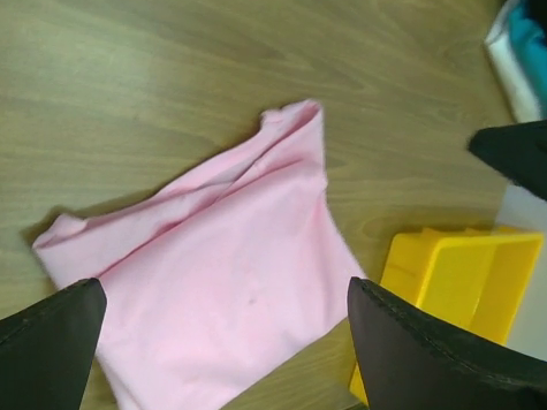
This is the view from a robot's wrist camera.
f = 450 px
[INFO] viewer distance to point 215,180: 0.34 m
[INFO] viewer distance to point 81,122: 0.27 m
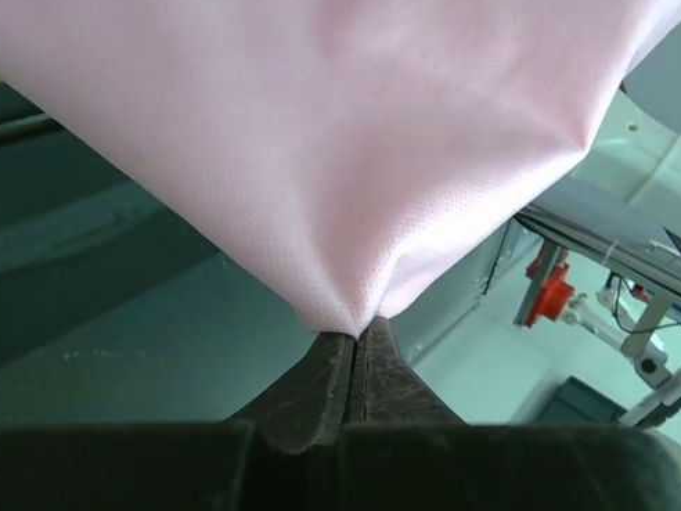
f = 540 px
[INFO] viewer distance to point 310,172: 0.14 m
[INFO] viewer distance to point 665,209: 0.39 m
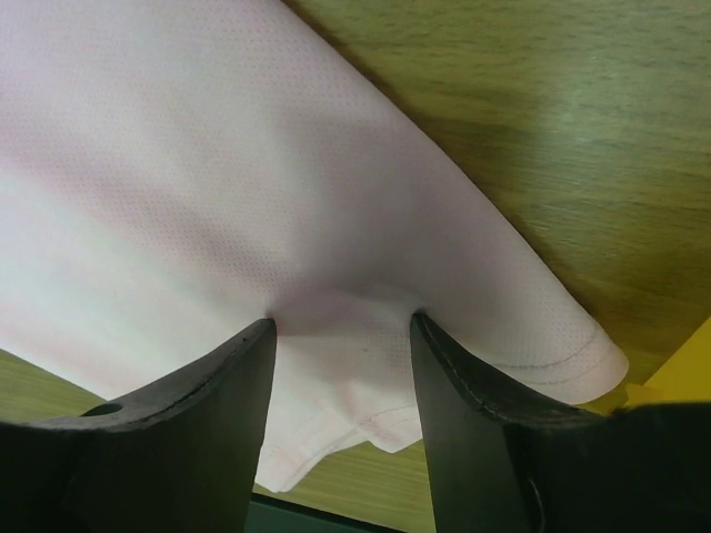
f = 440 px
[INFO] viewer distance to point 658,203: 0.11 m
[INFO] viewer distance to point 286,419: 0.20 m
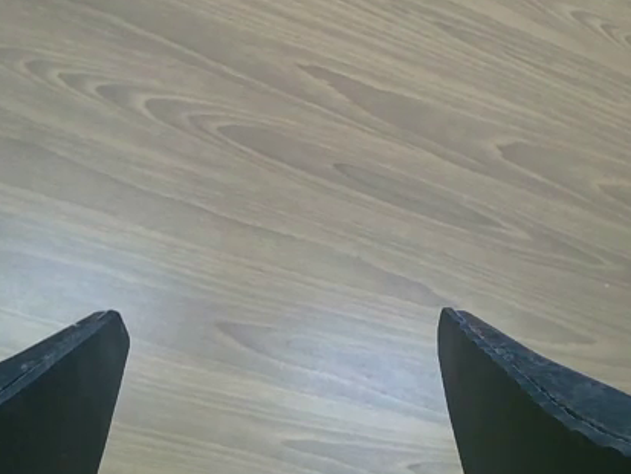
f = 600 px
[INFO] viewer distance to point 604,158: 0.57 m
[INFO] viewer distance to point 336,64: 0.50 m
